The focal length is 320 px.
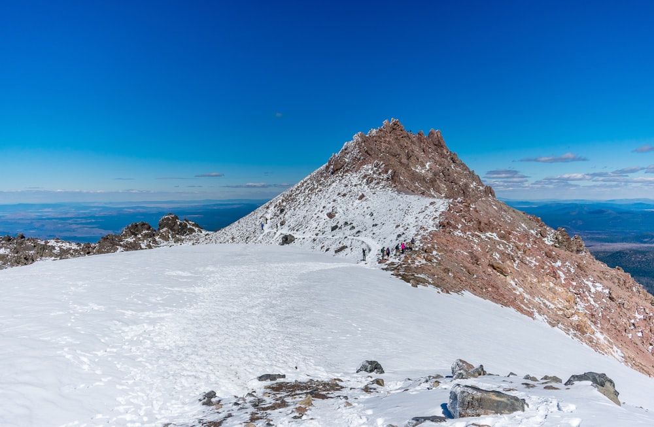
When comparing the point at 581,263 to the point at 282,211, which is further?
the point at 282,211

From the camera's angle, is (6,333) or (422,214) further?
(422,214)

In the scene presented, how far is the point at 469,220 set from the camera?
4222 cm

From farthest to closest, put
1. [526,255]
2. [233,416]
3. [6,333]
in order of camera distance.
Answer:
[526,255] > [6,333] > [233,416]

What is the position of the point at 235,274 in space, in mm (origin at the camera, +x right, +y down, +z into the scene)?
(-7615, 5041, 26734)

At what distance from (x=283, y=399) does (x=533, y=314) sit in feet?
93.0

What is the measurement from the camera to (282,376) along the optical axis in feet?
39.9

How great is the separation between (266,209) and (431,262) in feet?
172

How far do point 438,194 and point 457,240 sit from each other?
36.3 m

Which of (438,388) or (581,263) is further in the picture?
(581,263)

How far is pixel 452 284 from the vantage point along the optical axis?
29.3 m

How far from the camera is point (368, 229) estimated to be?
48469mm

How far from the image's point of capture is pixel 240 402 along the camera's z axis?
1043cm

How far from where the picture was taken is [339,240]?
156 feet

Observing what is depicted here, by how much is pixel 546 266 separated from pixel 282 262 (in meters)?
31.7

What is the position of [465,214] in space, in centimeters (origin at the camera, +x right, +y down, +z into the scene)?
(1850, 17, 4294)

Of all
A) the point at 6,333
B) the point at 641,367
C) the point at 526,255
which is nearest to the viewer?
the point at 6,333

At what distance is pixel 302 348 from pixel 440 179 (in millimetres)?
71177

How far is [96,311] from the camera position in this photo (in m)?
15.5

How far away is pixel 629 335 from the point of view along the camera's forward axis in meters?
35.7

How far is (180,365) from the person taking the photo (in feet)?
40.3

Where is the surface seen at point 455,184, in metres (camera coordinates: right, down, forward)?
(31.85, -7.29, 79.94)

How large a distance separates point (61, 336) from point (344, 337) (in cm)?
1184
